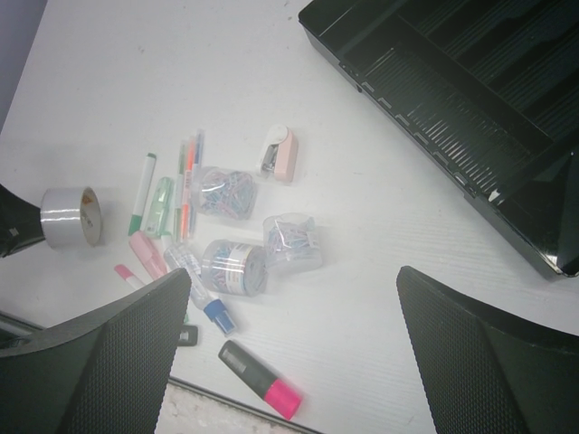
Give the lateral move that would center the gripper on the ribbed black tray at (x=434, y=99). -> Right by 14.9 centimeters
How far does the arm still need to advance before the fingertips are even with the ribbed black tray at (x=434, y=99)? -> Approx. 26.2 centimeters
